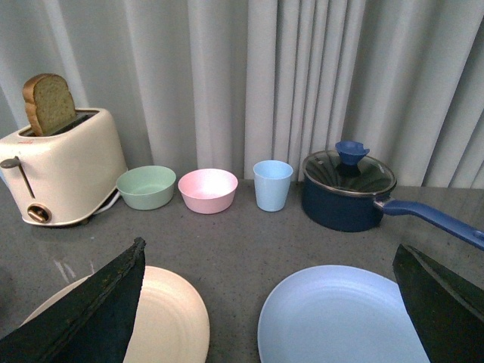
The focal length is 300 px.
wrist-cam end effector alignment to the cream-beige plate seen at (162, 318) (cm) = left 10.8, then down 26.2
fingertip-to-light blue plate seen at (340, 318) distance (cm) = 34.2
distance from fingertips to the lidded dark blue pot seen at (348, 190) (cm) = 43.4
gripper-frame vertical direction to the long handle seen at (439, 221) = down
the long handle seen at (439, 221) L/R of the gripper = right
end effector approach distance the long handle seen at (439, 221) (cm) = 26.6
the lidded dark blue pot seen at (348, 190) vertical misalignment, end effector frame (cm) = down 18.8
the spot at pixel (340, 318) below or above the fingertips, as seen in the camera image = below
